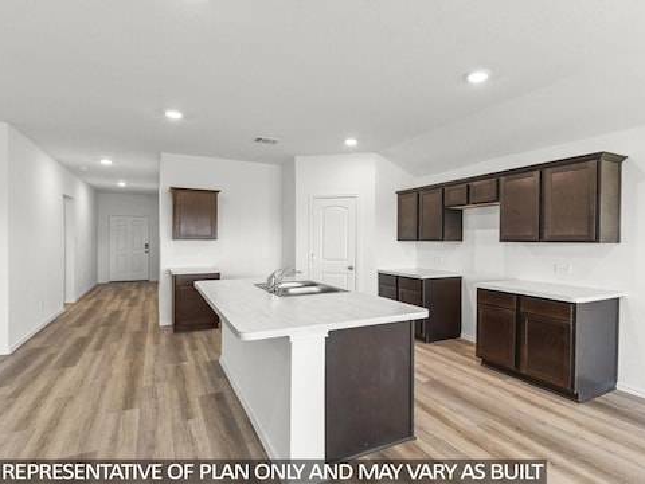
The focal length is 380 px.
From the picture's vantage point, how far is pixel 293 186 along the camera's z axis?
18.5ft

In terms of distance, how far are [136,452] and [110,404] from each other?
2.76ft

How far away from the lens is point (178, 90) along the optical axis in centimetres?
322

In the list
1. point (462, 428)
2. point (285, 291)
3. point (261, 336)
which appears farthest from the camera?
point (285, 291)

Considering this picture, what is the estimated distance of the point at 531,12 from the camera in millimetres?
1876

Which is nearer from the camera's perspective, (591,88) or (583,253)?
(591,88)

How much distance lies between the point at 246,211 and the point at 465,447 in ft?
15.3

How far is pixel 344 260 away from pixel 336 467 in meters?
3.48

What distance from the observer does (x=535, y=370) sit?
3.08 meters

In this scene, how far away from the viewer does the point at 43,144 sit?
529 cm

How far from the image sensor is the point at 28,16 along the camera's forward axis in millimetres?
2222

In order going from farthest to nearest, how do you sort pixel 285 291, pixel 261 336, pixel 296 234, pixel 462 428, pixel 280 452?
pixel 296 234 → pixel 285 291 → pixel 462 428 → pixel 280 452 → pixel 261 336

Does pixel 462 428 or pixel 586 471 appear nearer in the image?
pixel 586 471

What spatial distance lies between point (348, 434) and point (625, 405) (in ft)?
7.51

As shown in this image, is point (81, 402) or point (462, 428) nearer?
point (462, 428)

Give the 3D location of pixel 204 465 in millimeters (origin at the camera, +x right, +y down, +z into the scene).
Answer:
(-648, 1255, 2202)

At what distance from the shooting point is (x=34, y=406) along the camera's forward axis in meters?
3.03

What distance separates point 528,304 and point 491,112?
1.75 metres

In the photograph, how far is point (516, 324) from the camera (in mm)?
3266

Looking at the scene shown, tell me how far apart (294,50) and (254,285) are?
6.30 feet

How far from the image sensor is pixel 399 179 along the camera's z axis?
5.42m

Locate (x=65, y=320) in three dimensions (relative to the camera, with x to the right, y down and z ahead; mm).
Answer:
(-3770, 1163, 6017)

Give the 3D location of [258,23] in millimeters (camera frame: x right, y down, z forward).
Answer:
(-347, -1223, 2168)
